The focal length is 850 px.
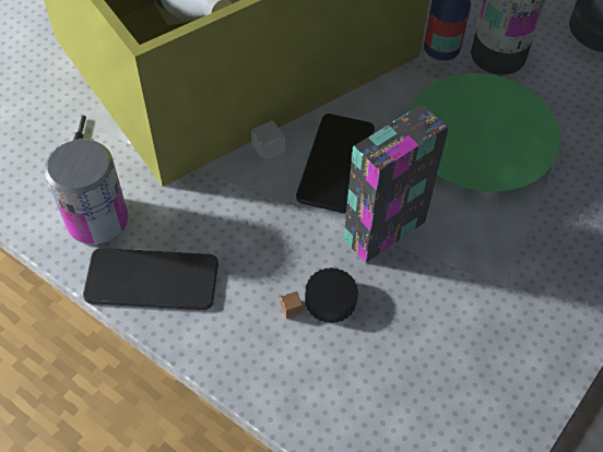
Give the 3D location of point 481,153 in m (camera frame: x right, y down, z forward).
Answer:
(0.226, -0.091, 1.069)

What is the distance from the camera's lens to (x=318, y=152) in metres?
1.061

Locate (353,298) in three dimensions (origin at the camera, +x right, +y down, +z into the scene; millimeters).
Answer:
(57, 80, 930)

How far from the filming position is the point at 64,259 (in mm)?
980

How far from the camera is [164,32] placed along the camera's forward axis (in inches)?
46.53

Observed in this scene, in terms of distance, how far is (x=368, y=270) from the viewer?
0.977m

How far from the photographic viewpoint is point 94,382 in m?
1.893

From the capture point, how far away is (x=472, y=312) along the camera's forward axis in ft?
3.110

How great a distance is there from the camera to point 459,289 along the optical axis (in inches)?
37.95

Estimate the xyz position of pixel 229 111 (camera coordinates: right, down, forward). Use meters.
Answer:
(-0.085, -0.135, 1.010)

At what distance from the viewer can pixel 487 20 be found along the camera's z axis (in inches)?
43.07

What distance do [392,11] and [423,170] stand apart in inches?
10.11

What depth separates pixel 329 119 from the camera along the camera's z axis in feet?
3.579
